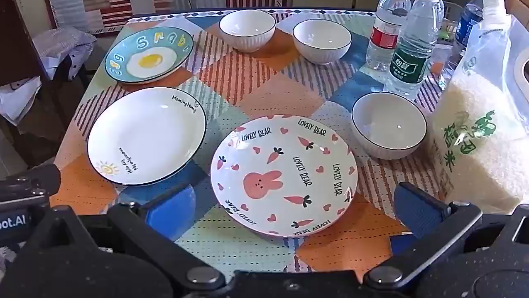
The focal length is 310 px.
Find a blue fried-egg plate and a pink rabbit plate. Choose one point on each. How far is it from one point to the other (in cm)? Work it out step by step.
Blue fried-egg plate: at (149, 55), depth ≈ 62.2 cm
Pink rabbit plate: at (284, 173), depth ≈ 43.8 cm
Gap across the image ≈ 37.1 cm
Depth gap = 62.2 − 43.8 = 18.4 cm
Total distance = √(gap across the image² + depth gap²) = √(37.1² + 18.4²) = 41.4 cm
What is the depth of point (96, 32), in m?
1.462
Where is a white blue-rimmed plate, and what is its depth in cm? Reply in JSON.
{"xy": [147, 135], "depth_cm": 47.1}
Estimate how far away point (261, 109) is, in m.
0.535
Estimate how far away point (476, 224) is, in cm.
7.4
